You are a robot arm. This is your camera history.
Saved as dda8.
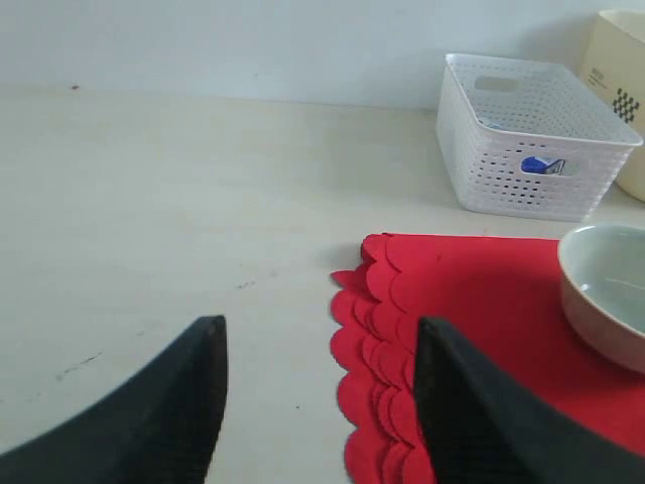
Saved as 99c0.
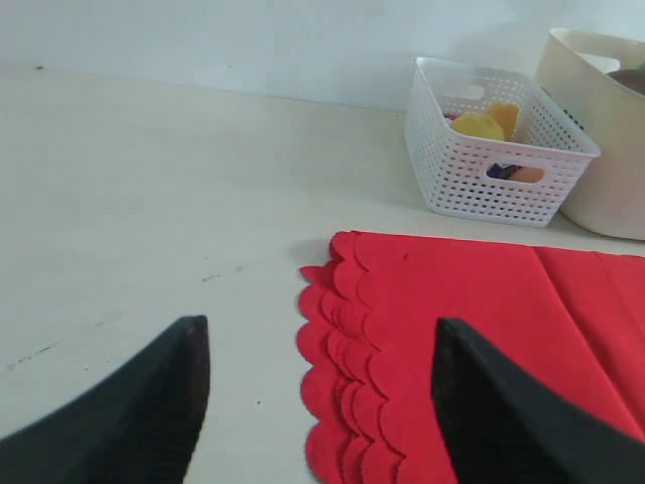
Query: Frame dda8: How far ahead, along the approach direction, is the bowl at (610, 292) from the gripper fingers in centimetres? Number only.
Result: 24.1
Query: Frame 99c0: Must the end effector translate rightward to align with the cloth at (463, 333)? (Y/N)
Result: Y
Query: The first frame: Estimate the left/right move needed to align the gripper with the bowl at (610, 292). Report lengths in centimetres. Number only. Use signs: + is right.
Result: +22.1
